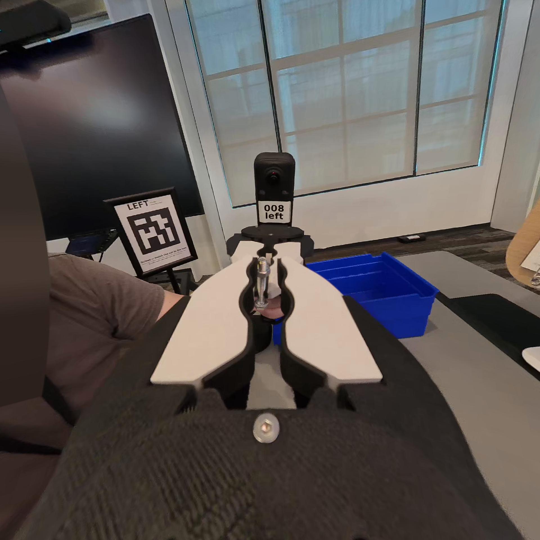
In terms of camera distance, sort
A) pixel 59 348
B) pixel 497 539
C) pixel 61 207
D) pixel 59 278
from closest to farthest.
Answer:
pixel 497 539 < pixel 59 348 < pixel 59 278 < pixel 61 207

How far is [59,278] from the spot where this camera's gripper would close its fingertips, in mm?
368

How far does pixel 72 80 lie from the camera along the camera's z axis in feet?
3.906

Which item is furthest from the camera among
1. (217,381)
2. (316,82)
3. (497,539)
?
(316,82)

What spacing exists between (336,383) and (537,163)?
3564mm

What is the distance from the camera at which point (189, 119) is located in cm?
242.6

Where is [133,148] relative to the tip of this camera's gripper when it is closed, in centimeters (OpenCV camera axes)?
(-78.8, -69.7, 116.2)

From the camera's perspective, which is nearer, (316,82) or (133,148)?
(133,148)

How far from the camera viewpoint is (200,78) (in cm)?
240.4

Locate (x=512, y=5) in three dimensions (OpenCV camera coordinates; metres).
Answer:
(2.253, -2.457, 2.105)

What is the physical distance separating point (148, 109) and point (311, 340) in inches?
63.70

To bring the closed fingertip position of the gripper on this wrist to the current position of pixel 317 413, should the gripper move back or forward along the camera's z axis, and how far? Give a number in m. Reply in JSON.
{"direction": "back", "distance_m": 0.093}

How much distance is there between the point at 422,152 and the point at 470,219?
3.481 ft

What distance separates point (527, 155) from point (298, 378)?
364.0 cm

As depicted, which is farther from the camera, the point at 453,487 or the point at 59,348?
the point at 59,348

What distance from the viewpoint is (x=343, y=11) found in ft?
7.262

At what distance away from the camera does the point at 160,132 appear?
1.280 metres

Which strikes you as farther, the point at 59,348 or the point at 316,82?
the point at 316,82

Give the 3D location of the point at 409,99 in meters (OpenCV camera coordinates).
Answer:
(1.511, -1.856, 2.461)

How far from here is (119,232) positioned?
0.828 meters

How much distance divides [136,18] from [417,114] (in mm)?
2732

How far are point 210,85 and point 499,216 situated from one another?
12.023 feet

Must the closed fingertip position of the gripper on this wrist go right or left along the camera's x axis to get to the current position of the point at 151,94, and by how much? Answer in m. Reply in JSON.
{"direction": "left", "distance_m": 0.633}

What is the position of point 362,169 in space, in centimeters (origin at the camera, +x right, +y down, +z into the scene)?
(112.4, -121.3, 274.0)

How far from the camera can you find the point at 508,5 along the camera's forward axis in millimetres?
2112

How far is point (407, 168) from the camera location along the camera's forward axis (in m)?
2.714

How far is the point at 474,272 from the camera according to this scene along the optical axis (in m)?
0.591
